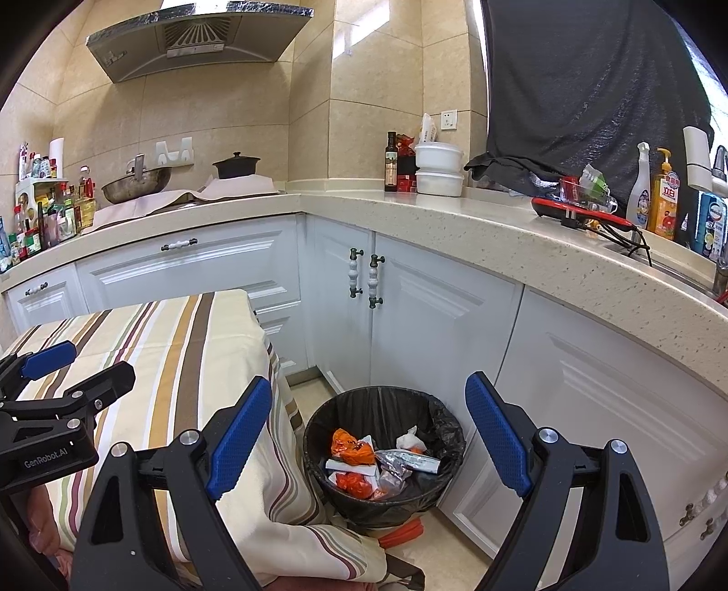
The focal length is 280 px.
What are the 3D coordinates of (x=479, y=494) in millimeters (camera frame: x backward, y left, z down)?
(-446, -230, 390)

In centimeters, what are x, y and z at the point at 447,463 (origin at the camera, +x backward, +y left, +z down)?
(-40.4, -13.5, 26.5)

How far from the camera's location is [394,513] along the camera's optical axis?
1.111 ft

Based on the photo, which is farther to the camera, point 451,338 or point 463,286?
point 451,338

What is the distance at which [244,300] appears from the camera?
20.29 inches

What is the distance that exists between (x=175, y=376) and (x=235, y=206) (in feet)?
1.950

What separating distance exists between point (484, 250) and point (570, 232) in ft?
0.547

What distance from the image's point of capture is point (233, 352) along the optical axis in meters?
0.353

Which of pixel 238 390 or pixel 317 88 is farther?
pixel 317 88

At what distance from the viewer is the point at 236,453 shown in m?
0.077

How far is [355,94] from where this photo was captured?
831mm

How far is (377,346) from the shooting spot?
666 mm

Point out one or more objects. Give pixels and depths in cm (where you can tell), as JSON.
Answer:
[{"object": "striped cloth", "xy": [182, 346], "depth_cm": 35.8}, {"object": "red rack", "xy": [583, 212], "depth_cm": 41.1}, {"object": "black liner", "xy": [387, 409], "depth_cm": 54.1}, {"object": "L-shaped counter", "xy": [455, 218], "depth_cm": 34.7}, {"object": "wok", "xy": [137, 184]}]

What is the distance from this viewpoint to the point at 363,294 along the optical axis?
659 millimetres

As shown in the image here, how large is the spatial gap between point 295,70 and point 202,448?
156.6cm

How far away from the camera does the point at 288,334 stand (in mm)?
1021

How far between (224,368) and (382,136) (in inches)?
40.19

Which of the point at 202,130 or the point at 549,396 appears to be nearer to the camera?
the point at 549,396
